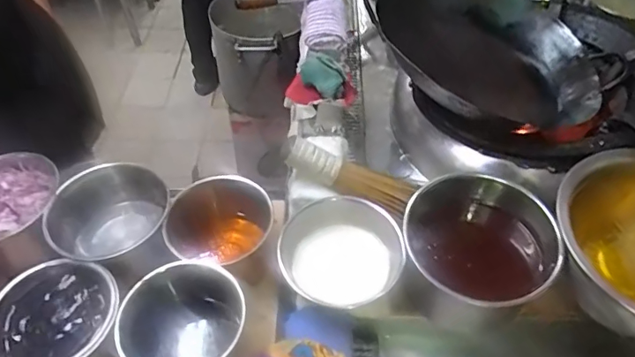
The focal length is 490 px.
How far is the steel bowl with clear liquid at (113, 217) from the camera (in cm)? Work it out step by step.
Endpoints: (43, 215), (165, 214)
True size ≈ 18.5 cm
Size in the image = √((165 - 43)² + (215 - 214)²) = 122 px
Depth = focal length × true size / size in the image = 490 × 18.5 / 122 = 74.3 cm
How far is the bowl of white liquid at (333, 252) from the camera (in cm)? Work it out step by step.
Endpoints: (276, 253), (406, 254)
True size ≈ 18.9 cm
Size in the image = √((406 - 276)² + (254 - 253)²) = 130 px
Depth = focal length × true size / size in the image = 490 × 18.9 / 130 = 71.2 cm
